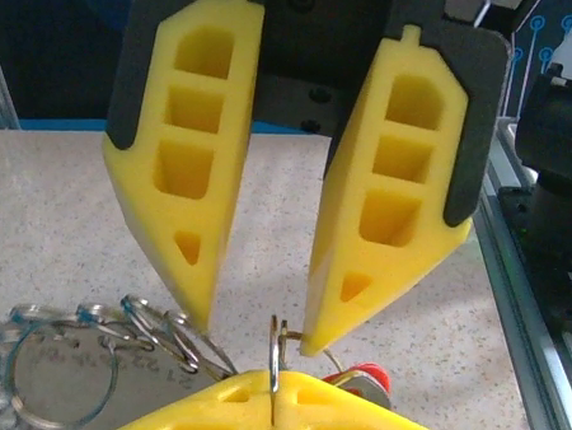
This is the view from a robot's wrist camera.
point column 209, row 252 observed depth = 3.6 inches.
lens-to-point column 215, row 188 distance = 3.7 inches.
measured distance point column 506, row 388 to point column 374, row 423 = 11.4 inches.
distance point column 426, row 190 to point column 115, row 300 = 14.1 inches.
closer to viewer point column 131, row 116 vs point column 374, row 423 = Point column 374, row 423.
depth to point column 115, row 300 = 15.9 inches.
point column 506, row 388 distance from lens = 12.5 inches.
